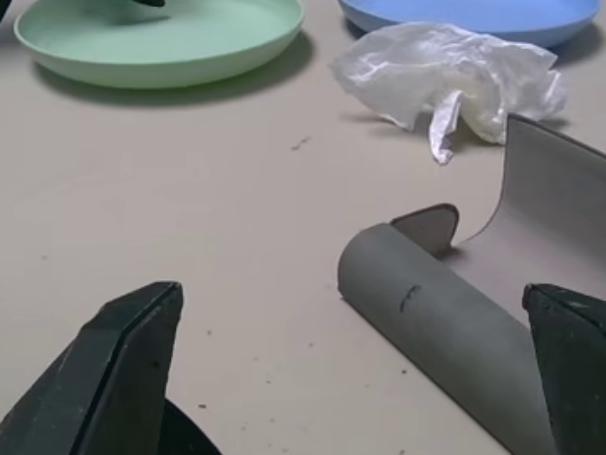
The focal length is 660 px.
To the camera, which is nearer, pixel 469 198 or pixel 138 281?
pixel 138 281

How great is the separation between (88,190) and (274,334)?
124mm

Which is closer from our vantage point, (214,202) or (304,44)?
(214,202)

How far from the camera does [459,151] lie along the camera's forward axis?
0.337 m

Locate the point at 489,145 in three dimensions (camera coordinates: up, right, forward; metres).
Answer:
(0.042, 0.096, 0.345)

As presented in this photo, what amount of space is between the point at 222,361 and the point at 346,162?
143 millimetres

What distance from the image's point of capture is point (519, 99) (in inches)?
13.31

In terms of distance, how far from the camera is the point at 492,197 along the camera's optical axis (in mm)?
301

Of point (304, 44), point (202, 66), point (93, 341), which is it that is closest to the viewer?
point (93, 341)

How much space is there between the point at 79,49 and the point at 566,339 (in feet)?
1.322

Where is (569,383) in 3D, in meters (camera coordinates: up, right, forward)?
(-0.025, 0.042, 0.105)

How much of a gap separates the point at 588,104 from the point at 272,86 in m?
0.182

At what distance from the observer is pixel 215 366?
0.210 metres

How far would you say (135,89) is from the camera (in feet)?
1.269

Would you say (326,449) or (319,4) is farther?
(319,4)

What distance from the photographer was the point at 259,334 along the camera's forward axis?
22.3cm

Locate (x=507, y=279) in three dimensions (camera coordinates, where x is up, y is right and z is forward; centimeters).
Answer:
(-2.0, 7.6, 24.8)

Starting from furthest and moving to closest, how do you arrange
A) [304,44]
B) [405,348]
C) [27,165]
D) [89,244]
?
[304,44]
[27,165]
[89,244]
[405,348]

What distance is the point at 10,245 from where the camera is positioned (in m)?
0.259

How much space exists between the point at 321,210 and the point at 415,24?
0.390ft

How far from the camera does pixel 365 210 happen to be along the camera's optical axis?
288 millimetres

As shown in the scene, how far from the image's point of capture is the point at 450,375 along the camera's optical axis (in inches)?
7.84

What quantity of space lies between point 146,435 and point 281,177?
0.709 feet
